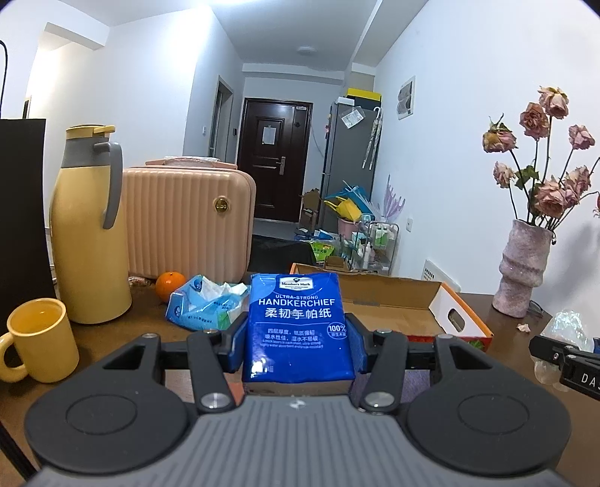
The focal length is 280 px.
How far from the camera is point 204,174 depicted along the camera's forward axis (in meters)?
0.47

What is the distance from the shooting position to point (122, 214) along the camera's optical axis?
385 mm

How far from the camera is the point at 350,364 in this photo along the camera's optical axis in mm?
116

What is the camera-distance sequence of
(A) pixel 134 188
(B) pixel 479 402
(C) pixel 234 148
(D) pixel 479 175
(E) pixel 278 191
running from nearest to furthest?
(B) pixel 479 402 < (A) pixel 134 188 < (D) pixel 479 175 < (C) pixel 234 148 < (E) pixel 278 191

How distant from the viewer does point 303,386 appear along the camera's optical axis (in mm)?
108

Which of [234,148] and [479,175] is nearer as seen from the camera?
[479,175]

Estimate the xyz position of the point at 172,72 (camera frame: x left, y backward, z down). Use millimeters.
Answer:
(1270, -2206, -1789)

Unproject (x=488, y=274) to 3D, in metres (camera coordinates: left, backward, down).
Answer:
(-0.786, -0.972, 0.099)

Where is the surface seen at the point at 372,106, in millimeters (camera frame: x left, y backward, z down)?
(-842, -2813, -1631)

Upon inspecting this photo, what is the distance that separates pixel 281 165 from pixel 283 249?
3672mm

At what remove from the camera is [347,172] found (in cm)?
299.6

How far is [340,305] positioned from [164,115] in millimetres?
2927

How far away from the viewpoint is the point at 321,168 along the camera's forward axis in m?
4.69

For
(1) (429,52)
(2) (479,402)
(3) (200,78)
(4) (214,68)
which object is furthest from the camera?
(4) (214,68)

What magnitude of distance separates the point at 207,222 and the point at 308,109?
454.7 centimetres

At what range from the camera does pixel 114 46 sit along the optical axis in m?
2.04

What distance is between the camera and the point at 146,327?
15.30 inches

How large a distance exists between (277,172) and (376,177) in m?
2.28

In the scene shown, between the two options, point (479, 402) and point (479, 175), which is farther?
point (479, 175)

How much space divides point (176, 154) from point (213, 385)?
284.9 centimetres

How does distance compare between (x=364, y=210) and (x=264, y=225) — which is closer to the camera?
(x=364, y=210)

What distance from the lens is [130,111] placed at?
230.1 cm

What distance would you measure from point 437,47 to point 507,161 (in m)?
1.17
